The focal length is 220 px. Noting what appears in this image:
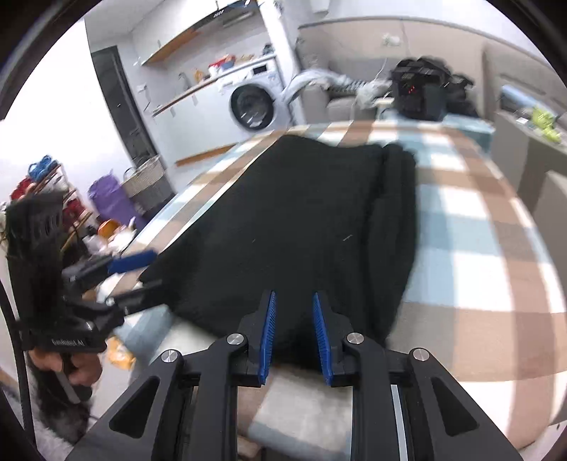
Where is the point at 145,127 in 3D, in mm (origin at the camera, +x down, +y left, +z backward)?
(-1583, 2006, -2145)

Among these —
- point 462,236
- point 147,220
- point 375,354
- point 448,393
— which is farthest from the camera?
point 147,220

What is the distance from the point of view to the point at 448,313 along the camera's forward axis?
0.468ft

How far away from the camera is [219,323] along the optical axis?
0.174m

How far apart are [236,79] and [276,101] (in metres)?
0.505

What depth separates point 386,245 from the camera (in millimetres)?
167

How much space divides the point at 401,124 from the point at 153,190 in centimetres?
167.5

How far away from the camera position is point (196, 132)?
2326 millimetres

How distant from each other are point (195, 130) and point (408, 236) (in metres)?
2.905

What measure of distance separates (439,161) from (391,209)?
25.2 centimetres

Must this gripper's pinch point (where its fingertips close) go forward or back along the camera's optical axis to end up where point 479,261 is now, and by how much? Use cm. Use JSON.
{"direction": "forward", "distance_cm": 3.6}

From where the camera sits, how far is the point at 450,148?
1.181ft

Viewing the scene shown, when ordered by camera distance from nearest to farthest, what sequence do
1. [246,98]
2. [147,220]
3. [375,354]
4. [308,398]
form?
1. [375,354]
2. [308,398]
3. [147,220]
4. [246,98]

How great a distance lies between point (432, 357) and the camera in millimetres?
61

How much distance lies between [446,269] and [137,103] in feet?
11.103

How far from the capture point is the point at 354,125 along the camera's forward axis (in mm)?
598

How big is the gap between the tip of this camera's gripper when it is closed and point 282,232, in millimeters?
102

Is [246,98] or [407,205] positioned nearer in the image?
[407,205]

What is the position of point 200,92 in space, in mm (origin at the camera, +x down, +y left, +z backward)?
(-1749, 1071, -1908)

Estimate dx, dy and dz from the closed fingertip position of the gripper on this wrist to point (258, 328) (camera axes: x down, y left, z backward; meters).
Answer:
(-0.001, 0.015, 0.043)

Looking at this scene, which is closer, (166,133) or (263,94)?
(263,94)

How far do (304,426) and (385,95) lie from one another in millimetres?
1766

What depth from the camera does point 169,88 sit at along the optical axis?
2.098 m

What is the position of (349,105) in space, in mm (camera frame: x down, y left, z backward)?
(-1106, -460, -1453)

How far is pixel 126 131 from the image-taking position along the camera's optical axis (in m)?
2.035

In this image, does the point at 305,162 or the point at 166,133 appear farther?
the point at 166,133

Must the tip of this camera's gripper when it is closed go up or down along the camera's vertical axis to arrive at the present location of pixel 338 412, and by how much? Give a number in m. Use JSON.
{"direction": "down", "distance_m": 0.083}
